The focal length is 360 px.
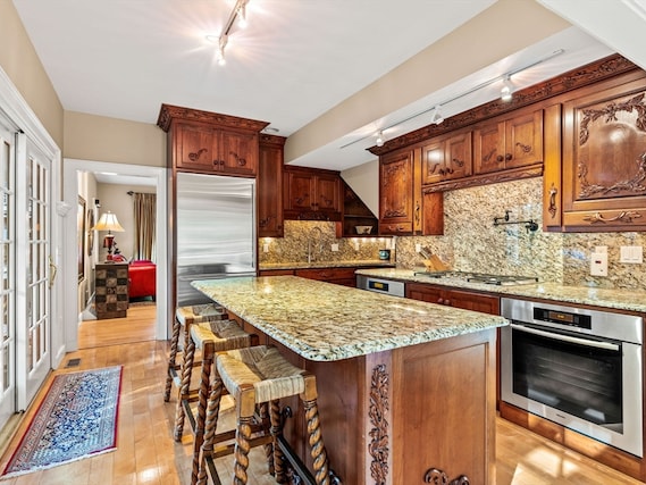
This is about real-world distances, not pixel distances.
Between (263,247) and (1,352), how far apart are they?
119 inches

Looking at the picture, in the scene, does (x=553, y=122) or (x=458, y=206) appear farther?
(x=458, y=206)

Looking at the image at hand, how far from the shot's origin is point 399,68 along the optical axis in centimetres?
286

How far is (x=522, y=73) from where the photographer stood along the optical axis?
2281 mm

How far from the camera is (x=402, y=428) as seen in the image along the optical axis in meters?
1.33

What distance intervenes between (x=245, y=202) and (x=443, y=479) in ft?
11.4

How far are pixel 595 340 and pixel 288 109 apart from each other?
3285 mm

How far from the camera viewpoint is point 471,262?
139 inches

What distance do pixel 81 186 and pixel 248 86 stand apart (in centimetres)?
444

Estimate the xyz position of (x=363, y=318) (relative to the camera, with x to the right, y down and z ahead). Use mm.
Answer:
(171, 319, 1506)

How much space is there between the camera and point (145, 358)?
3.75m

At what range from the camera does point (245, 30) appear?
2407mm

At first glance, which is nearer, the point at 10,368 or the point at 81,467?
the point at 81,467

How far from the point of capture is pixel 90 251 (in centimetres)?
739

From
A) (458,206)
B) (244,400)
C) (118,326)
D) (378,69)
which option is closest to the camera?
(244,400)

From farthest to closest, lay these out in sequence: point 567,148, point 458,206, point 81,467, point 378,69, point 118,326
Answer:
point 118,326
point 458,206
point 378,69
point 567,148
point 81,467

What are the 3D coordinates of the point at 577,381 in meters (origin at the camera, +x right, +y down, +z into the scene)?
(1.49, 0.81, 2.10)

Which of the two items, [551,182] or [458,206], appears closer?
[551,182]

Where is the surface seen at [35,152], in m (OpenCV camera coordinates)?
(-2.32, -0.72, 2.93)

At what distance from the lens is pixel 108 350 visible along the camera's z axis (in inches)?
159

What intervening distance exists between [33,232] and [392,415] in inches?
122

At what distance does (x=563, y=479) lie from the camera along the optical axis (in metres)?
1.85

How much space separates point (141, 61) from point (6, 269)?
1.78 meters
